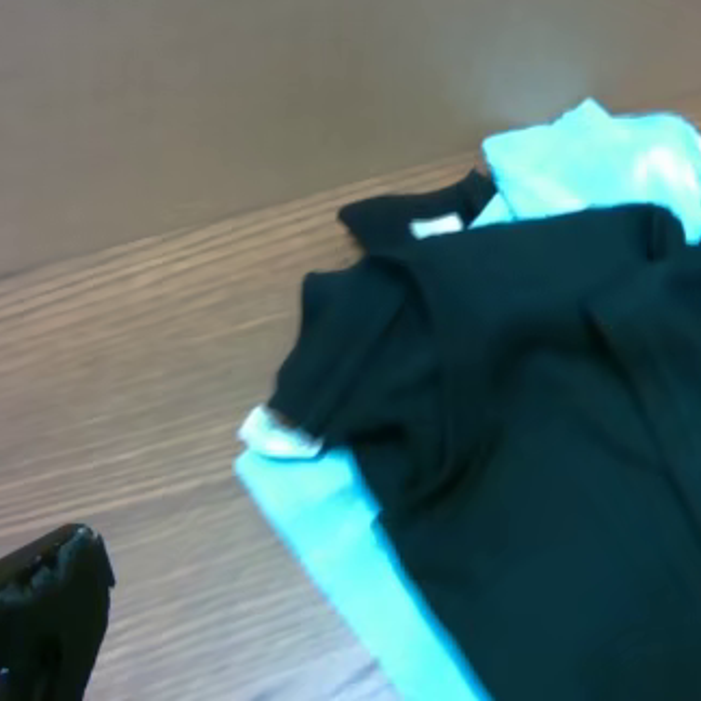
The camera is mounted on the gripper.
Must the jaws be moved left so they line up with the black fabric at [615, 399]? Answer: Nope
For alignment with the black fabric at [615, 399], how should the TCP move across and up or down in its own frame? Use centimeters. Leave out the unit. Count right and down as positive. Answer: [7.4, 8.2]
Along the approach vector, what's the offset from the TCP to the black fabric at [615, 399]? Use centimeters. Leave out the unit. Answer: 17.5
